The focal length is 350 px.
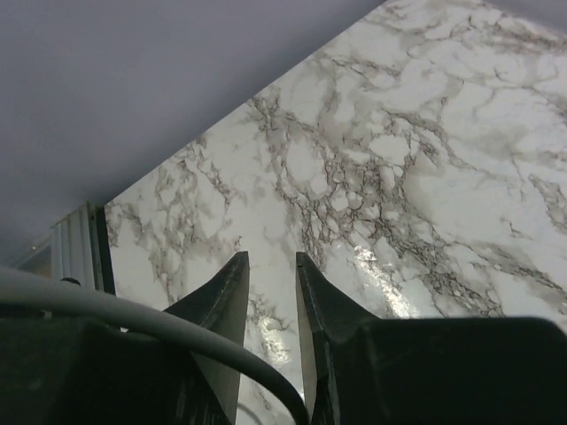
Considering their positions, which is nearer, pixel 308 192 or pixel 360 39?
pixel 308 192

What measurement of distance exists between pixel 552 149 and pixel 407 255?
19.1 cm

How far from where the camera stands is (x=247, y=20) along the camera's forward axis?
0.562 metres

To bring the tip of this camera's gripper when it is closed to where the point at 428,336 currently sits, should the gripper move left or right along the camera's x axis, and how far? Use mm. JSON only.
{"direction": "right", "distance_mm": 20}

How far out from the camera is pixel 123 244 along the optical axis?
579mm

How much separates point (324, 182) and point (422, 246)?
154 mm

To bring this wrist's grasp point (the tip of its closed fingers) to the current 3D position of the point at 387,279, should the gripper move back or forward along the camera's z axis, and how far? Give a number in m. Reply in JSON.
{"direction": "forward", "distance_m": 0.227}

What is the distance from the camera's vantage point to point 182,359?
56 mm

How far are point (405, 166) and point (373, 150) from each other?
51 mm

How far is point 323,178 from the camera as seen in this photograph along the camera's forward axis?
1.553 feet

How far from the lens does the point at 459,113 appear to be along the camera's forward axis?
434 millimetres

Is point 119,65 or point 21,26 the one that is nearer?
point 21,26

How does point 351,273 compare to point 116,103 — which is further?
point 116,103

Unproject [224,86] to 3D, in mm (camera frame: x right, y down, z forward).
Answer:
(-110, -230, 622)

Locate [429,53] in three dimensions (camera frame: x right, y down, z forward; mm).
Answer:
(208, -233, 500)

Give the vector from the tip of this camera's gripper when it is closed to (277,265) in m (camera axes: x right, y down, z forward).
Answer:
(-0.004, 0.044, 0.291)

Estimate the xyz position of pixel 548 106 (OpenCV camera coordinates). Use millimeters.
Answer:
(300, -123, 392)

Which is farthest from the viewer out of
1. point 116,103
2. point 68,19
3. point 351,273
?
point 116,103

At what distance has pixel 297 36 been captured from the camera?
613 millimetres

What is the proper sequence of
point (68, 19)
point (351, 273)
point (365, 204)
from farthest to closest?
point (68, 19) → point (365, 204) → point (351, 273)

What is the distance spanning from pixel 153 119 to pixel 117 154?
0.095 metres

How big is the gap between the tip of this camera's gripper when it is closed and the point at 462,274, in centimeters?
27.4

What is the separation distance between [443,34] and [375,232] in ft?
1.072

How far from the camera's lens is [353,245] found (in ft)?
1.347

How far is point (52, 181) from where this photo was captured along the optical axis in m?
0.616

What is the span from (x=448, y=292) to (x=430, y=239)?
0.060 meters

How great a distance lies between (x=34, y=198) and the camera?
62.6cm
